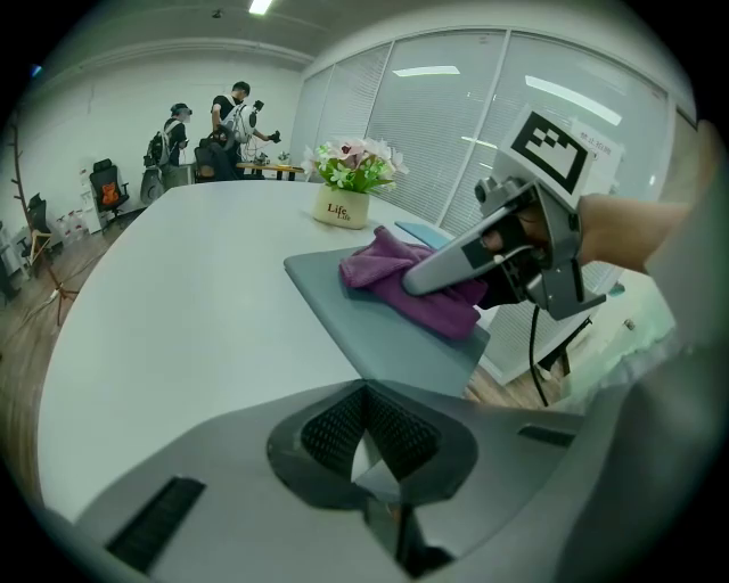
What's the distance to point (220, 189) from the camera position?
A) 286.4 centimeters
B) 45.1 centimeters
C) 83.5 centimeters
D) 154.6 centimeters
B
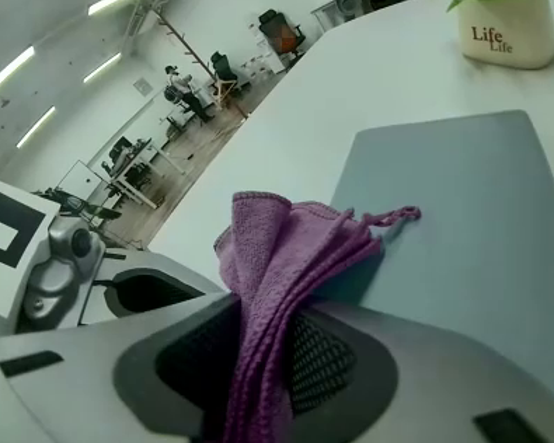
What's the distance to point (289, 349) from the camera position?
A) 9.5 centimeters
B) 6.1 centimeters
A
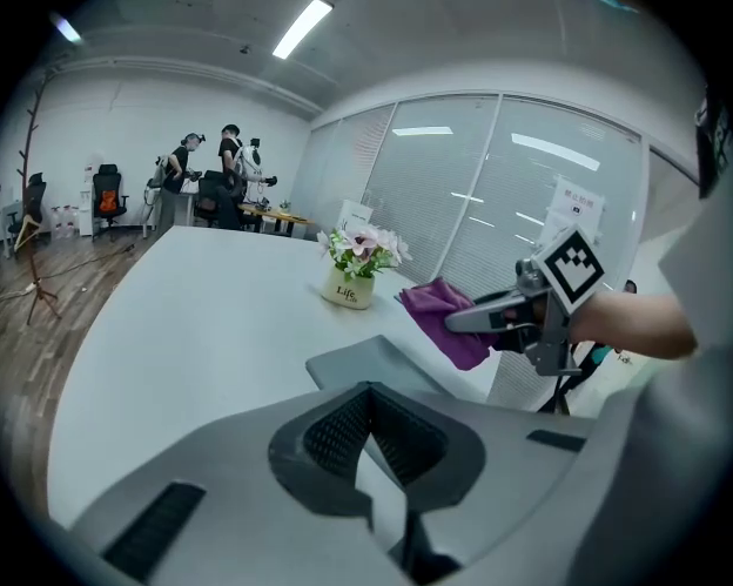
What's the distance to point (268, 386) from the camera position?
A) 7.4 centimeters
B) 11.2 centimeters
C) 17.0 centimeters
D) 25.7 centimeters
C
